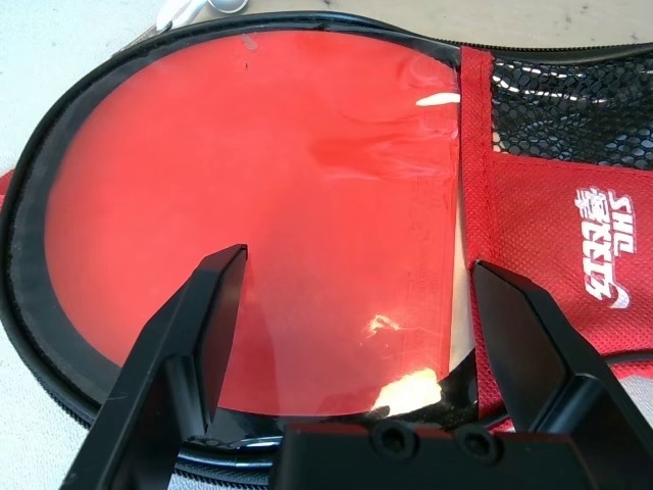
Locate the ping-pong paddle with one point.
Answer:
(254, 203)

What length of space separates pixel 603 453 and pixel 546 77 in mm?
151

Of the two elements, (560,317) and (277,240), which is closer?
(560,317)

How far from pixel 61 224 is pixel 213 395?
9.7 centimetres

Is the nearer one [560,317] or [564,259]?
[560,317]

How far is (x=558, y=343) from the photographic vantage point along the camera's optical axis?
0.084 meters

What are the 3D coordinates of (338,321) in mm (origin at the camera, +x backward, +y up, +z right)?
(-129, -23, 3)

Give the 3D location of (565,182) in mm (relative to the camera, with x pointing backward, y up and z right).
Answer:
(-147, 24, 87)

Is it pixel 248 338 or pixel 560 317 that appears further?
pixel 248 338

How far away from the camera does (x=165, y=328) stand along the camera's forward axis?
3.29 inches

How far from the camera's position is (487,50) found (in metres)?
0.175

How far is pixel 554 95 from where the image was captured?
16.7 cm

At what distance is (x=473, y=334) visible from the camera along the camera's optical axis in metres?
0.128

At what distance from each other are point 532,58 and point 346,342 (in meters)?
0.146

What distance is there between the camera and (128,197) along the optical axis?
0.148 meters

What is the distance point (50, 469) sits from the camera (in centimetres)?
13.1

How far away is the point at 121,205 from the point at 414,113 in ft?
0.380

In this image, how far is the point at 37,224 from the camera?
14.3 cm
